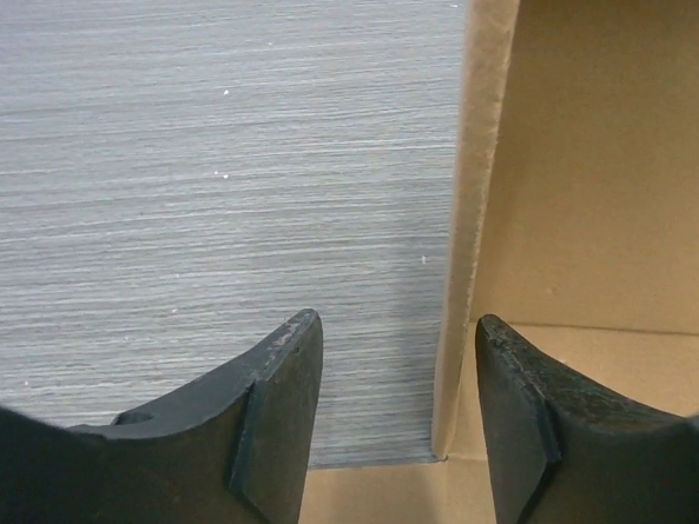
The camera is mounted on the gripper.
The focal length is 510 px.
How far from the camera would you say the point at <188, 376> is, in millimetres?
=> 221
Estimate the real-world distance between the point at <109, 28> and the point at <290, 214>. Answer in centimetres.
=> 23.1
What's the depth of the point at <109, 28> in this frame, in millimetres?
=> 381
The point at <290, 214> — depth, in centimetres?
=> 26.5
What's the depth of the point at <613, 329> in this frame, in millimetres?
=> 208
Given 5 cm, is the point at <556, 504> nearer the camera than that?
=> Nope
